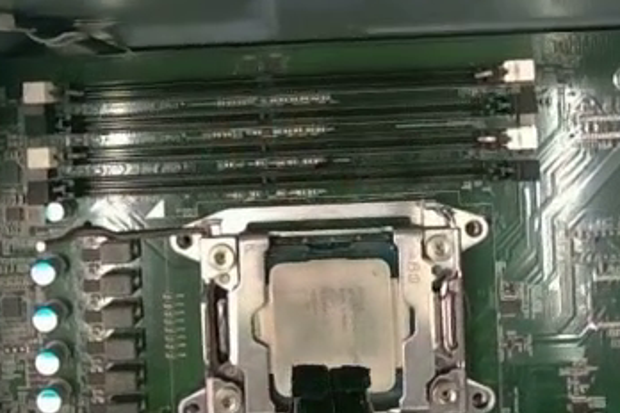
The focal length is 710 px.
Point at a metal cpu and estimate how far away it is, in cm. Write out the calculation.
Position in the image: (328, 285)
Endpoints: (203, 324), (464, 315)
Span in the image = √((464 − 203)² + (324 − 315)²) = 261 px
Physical span ≈ 8.3 cm
Distance from the camera = focal length × physical span / span in the image = 710 × 8.3 / 261 = 22.6 cm
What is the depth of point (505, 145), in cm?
21.7
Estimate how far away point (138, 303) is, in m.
0.23
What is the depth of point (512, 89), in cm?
21.7
